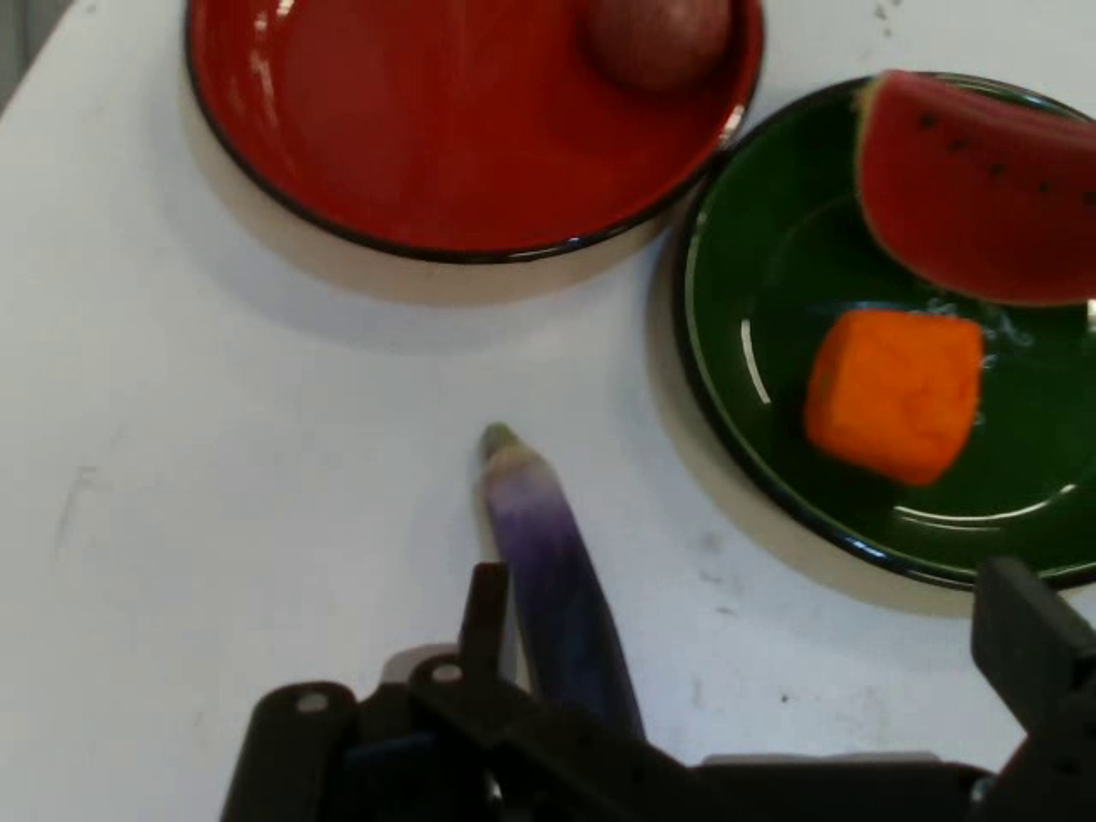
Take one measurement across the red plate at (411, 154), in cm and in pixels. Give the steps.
Real size ≈ 20.6 cm
Edges: (214, 131), (726, 131)
Apparent size = 726 - 214 = 512 px
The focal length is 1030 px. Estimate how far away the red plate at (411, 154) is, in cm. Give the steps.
Distance from the camera = focal length · real size / apparent size = 1030 · 20.6 / 512 = 41.4 cm
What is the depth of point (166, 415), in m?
0.405
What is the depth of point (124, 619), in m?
0.373
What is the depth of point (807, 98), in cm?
42.5
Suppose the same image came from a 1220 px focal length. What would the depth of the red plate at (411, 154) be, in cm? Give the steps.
Distance from the camera = focal length · real size / apparent size = 1220 · 20.6 / 512 = 49.1 cm
